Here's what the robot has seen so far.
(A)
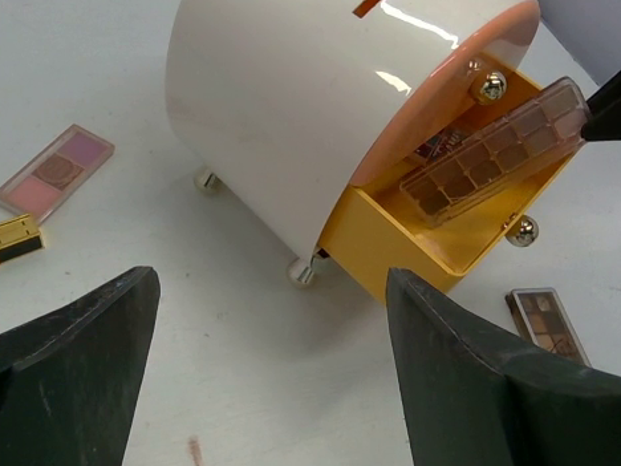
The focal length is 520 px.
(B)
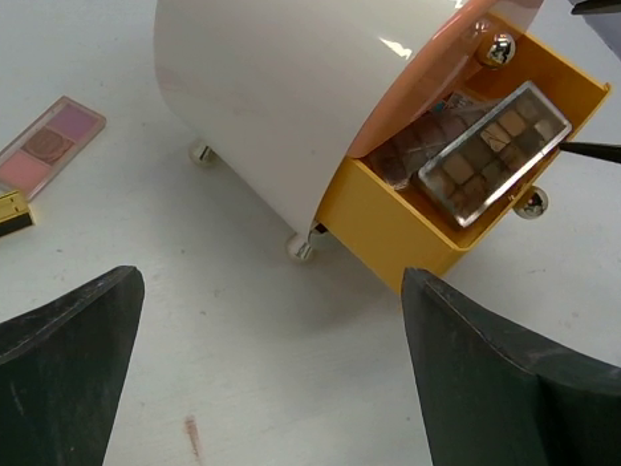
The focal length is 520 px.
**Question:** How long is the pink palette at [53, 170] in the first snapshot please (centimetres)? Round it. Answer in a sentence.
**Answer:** The estimate for the length of the pink palette at [53, 170] in the first snapshot is 11 cm.

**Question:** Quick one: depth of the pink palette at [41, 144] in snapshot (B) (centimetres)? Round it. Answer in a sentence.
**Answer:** The distance between the lens and the pink palette at [41, 144] in snapshot (B) is 44 cm.

